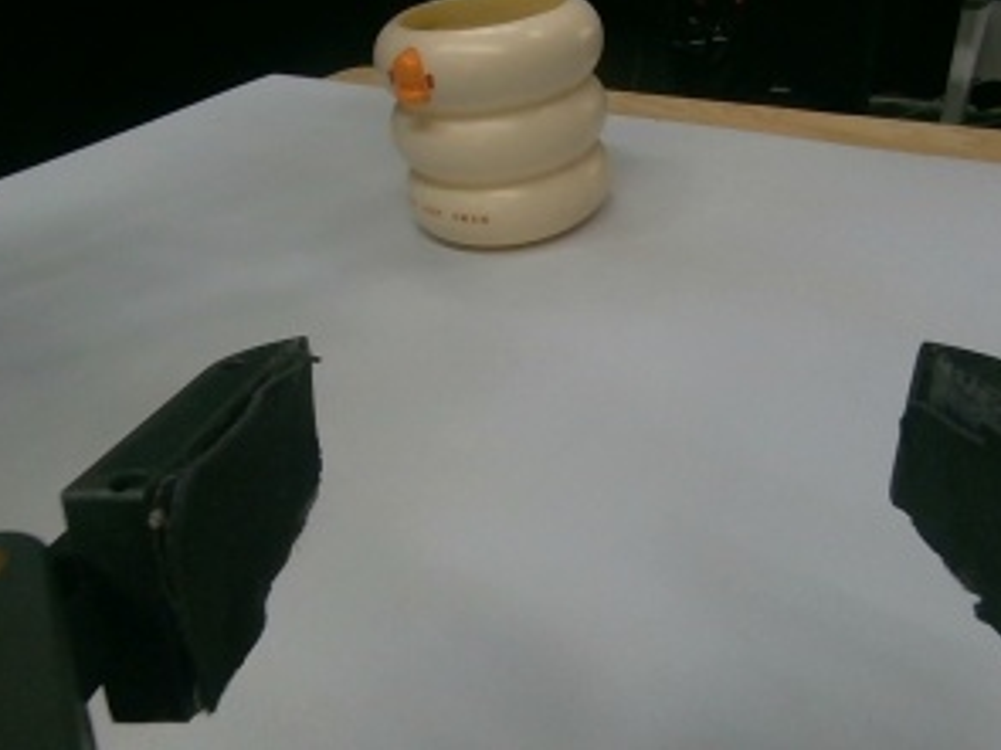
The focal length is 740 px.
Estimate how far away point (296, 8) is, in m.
0.93
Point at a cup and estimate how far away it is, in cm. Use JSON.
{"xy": [486, 55], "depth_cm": 29.5}
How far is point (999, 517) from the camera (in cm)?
7.4
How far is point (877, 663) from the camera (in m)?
0.17
